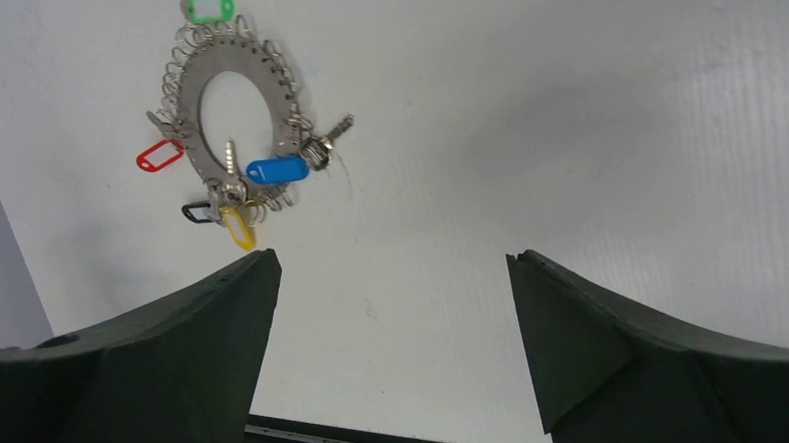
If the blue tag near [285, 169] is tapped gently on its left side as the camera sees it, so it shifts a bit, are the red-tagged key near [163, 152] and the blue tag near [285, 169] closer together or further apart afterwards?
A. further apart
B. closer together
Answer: A.
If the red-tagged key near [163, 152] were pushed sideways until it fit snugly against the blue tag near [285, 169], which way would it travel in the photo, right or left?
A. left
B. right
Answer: B.
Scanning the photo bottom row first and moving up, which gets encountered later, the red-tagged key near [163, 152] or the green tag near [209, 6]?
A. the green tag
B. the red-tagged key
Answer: A.
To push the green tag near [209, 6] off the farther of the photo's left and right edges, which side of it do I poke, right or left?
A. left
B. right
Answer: A.
